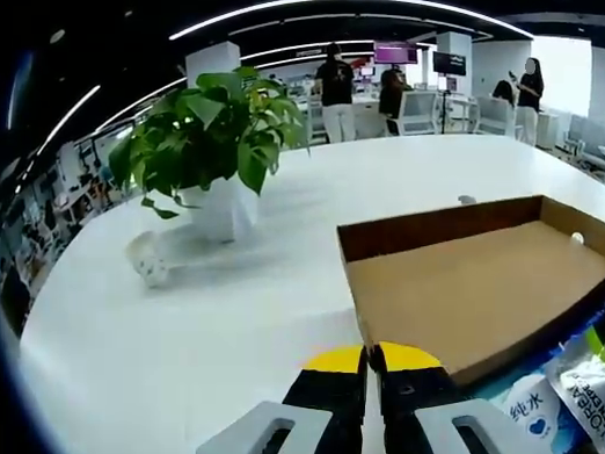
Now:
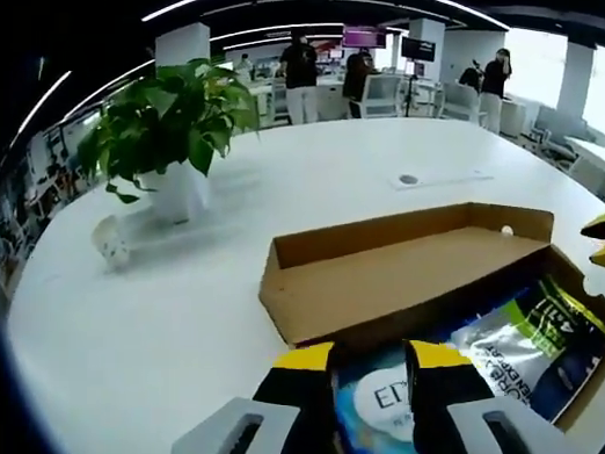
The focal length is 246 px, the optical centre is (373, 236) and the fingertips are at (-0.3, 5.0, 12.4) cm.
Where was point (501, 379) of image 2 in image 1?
[586, 407]
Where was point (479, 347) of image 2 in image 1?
[567, 377]
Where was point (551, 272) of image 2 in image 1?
out of view
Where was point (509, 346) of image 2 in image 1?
[591, 373]
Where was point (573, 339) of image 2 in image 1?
out of view
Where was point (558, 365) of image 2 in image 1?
out of view
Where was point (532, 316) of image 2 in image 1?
out of view
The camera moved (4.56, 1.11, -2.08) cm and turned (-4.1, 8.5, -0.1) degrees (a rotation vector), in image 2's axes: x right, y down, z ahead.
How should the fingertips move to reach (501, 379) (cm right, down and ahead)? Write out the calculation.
In image 1: (586, 407)
Lens distortion: too large to triangulate
Depth ~ 14.5 cm
Right of the camera ~ 9.8 cm
Down from the camera ~ 11.0 cm
Offset = (right, down, depth) - fingertips = (9.8, 11.0, 14.5) - (-0.3, 5.0, 12.4) = (10.1, 6.0, 2.1) cm
Would the fingertips close on that exact spot? no
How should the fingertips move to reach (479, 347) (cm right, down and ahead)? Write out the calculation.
In image 1: (567, 377)
Lens distortion: too large to triangulate
Depth ~ 17.2 cm
Right of the camera ~ 8.6 cm
Down from the camera ~ 9.1 cm
Offset = (right, down, depth) - fingertips = (8.6, 9.1, 17.2) - (-0.3, 5.0, 12.4) = (8.9, 4.1, 4.8) cm
Would the fingertips close on that exact spot? no
